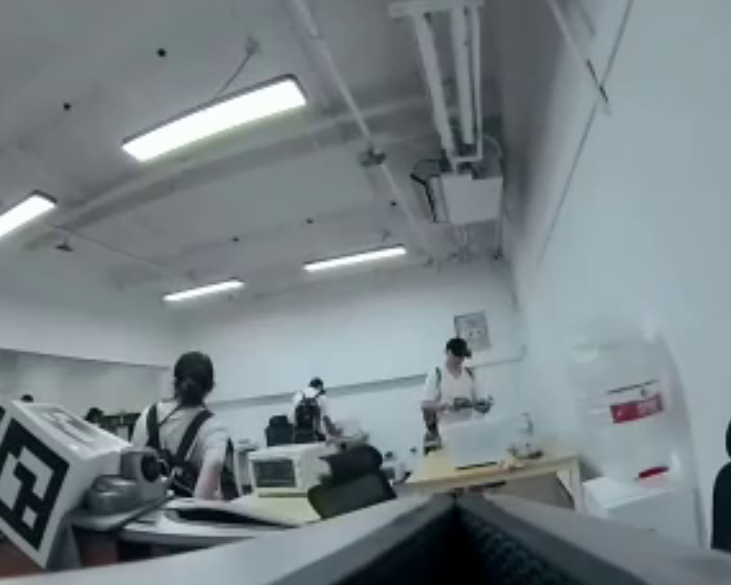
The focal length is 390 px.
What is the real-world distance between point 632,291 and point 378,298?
4257 millimetres

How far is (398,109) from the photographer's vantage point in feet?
10.023

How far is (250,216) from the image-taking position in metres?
4.741

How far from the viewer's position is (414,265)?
5327 millimetres

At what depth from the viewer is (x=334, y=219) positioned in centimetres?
491.0

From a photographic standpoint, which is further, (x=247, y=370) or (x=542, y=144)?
(x=247, y=370)

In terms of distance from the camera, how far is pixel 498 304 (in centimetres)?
492.8

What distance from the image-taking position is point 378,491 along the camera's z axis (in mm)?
2003

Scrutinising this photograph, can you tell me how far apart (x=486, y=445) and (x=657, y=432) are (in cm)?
139.2

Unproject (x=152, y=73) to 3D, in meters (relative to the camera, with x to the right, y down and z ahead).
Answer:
(-1.715, -1.684, 2.772)

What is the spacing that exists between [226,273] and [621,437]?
5.742m

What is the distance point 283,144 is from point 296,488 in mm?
2913

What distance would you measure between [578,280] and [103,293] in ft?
21.102

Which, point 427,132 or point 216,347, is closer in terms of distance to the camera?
point 427,132

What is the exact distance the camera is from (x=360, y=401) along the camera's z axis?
5.199m

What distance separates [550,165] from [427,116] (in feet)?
4.617

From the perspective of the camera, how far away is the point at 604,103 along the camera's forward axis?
1116 millimetres

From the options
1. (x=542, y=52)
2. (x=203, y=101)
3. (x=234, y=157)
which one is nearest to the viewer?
(x=542, y=52)

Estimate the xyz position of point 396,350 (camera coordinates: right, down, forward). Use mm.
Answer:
(397, 770, 5141)

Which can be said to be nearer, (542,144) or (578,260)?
(578,260)

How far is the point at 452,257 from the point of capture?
515.9cm

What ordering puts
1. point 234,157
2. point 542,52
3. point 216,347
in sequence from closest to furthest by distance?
point 542,52
point 234,157
point 216,347

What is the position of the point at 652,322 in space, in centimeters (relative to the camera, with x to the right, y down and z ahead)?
(93.2, 9.0, 104.2)
